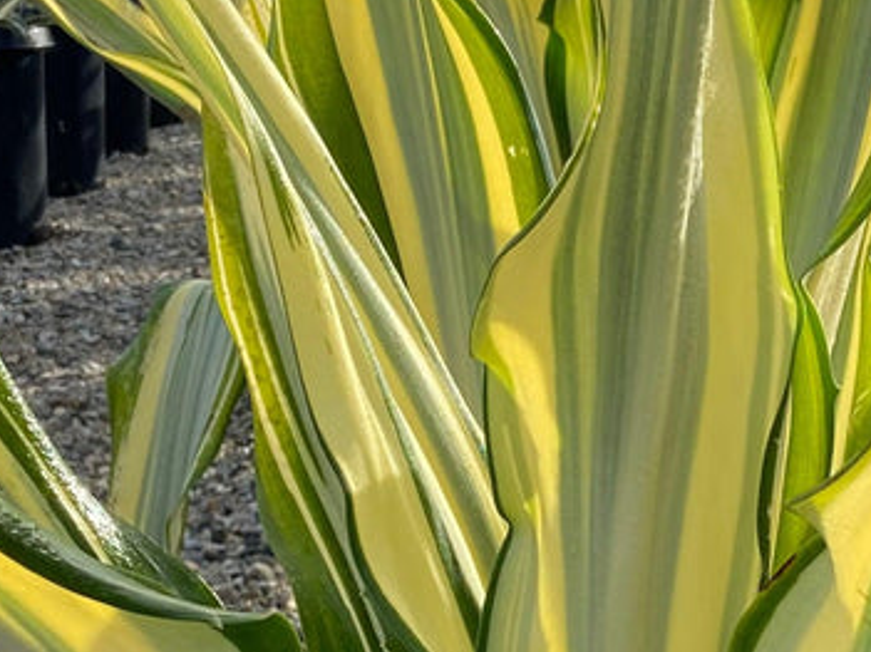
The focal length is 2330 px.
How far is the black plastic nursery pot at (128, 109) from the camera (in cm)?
627.3
